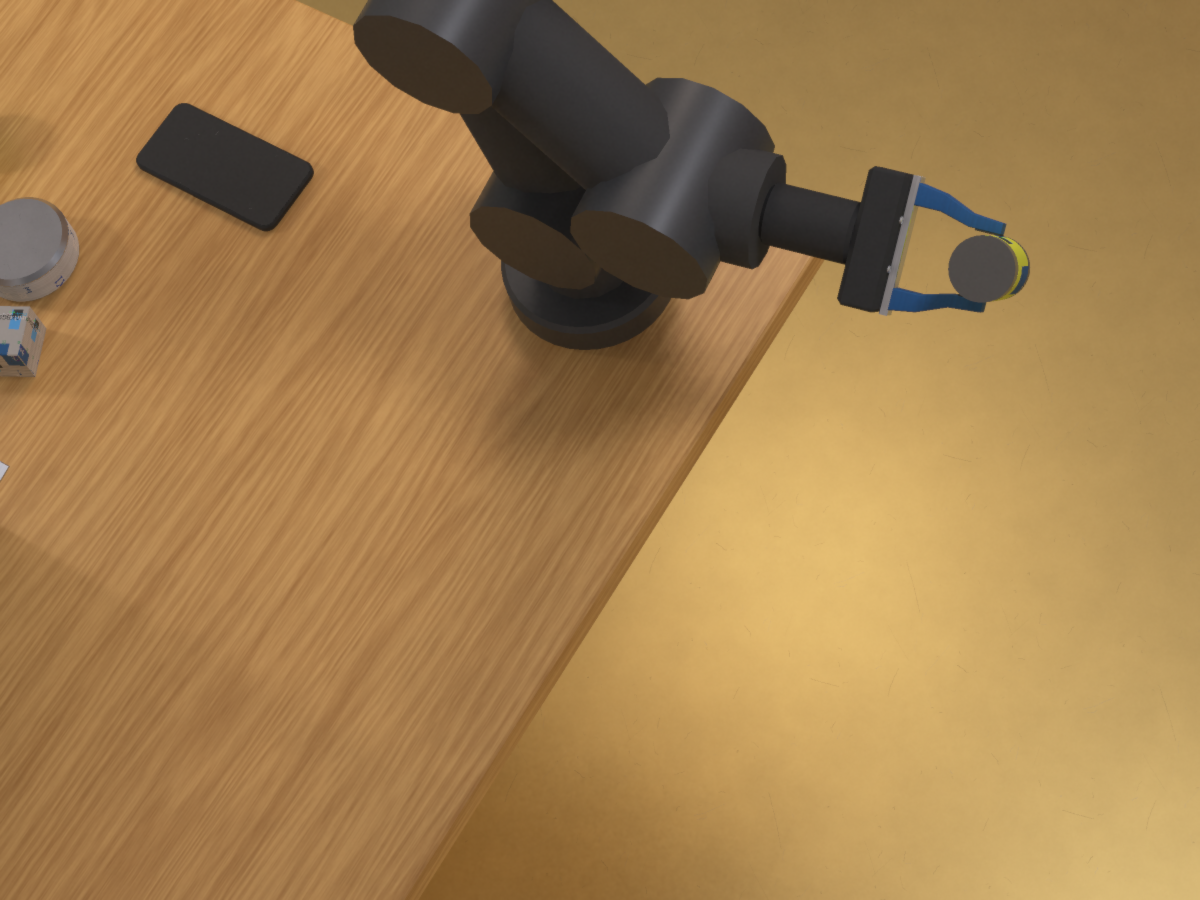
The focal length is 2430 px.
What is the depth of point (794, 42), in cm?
294.4
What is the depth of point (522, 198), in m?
1.767
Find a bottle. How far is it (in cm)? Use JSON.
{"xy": [988, 268], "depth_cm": 158.5}
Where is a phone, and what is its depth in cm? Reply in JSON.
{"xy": [225, 166], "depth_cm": 203.8}
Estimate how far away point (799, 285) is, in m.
1.927
